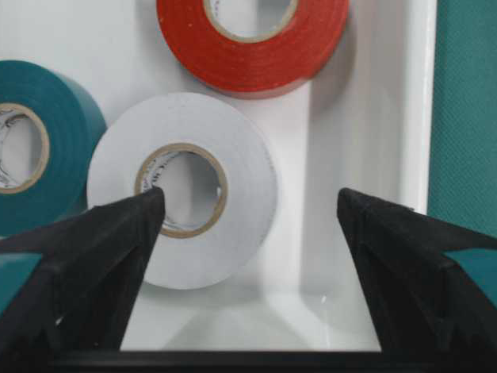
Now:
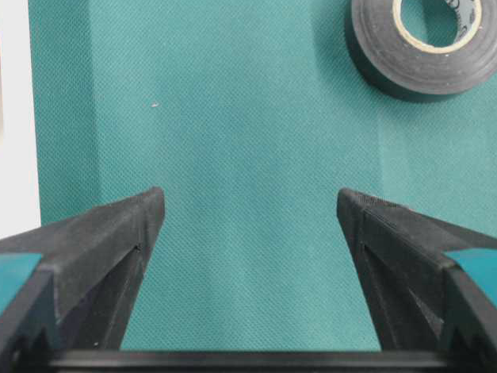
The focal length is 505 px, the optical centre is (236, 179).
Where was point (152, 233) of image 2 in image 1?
on the gripper
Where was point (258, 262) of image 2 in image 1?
out of view
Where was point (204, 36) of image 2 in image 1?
out of view
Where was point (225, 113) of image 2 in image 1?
out of view
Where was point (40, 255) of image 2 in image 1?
on the gripper
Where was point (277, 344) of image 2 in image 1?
out of view
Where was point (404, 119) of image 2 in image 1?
out of view
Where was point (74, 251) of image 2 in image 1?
on the gripper
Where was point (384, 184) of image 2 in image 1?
out of view
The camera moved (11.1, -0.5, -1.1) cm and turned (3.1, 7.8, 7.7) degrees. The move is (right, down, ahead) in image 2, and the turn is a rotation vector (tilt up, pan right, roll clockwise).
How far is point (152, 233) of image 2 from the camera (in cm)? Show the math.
In image 1: it moves with the camera, so can't triangulate
Estimated depth: about 15.7 cm
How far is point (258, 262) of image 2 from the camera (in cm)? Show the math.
In image 1: out of view, so can't triangulate
Estimated depth: about 21.6 cm
